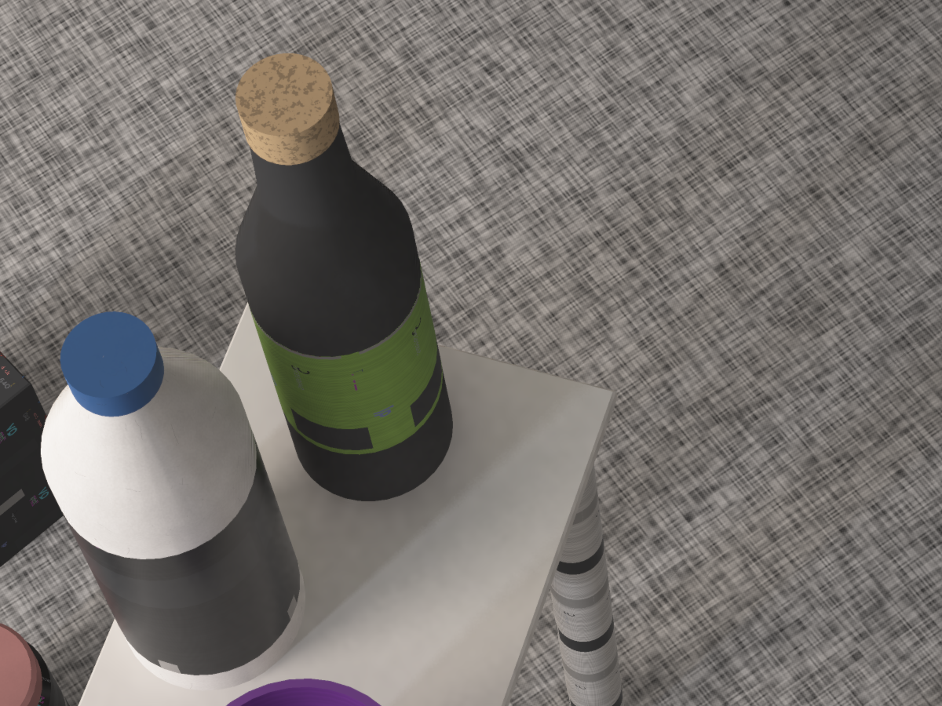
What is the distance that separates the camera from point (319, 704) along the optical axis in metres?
1.00

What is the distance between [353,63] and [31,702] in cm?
41.1

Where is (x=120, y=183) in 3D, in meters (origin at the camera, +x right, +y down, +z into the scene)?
(-0.178, -0.086, 1.533)

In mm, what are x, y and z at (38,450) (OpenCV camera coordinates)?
(-199, 45, 1388)

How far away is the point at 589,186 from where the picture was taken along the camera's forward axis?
1.51m

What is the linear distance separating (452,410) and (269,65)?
0.23 m

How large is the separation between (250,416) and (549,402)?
0.11m

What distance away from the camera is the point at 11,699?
1302 millimetres

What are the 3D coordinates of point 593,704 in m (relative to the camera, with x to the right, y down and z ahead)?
(0.054, 0.154, 1.324)

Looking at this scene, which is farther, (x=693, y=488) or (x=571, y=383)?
(x=693, y=488)

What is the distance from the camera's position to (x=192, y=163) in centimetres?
153.4

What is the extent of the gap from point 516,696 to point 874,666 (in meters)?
0.16

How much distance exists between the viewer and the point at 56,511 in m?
1.44

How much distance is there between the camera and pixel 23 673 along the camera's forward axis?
51.46 inches

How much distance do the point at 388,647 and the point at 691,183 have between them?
1.577 ft

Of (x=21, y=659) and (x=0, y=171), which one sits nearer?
(x=21, y=659)

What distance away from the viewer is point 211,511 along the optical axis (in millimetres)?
968

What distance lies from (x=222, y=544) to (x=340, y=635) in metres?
0.11

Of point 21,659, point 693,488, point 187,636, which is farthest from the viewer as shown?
point 693,488

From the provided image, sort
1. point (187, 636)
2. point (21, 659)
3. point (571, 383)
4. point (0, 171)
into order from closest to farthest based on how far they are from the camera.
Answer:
point (187, 636) < point (571, 383) < point (21, 659) < point (0, 171)

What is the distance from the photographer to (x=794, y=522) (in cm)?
141.2

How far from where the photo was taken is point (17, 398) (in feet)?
4.41

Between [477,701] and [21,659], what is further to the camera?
[21,659]
